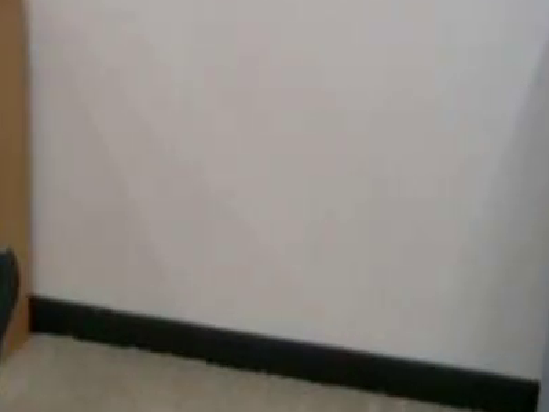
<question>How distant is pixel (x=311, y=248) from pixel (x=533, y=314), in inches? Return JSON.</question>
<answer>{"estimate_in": 13.3}</answer>
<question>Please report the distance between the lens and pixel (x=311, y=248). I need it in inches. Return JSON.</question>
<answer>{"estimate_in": 41.4}</answer>
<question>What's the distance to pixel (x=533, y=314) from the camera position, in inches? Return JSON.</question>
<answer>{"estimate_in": 40.0}</answer>
